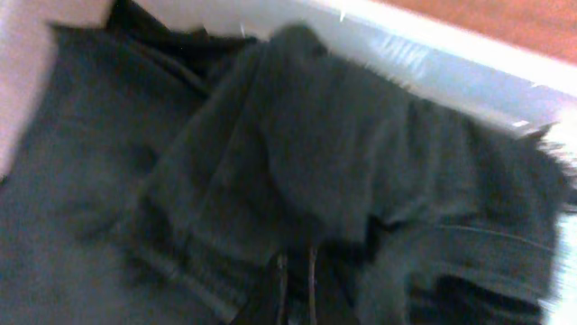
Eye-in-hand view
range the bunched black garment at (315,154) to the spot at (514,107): 9.3 cm
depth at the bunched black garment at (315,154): 12.2 cm
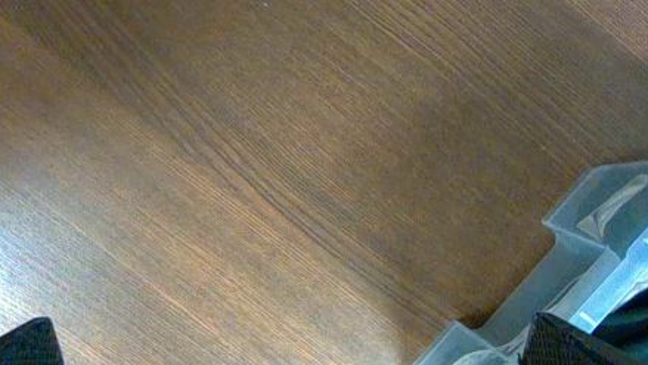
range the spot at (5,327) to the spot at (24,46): 22.5 cm
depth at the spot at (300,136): 37.4 cm
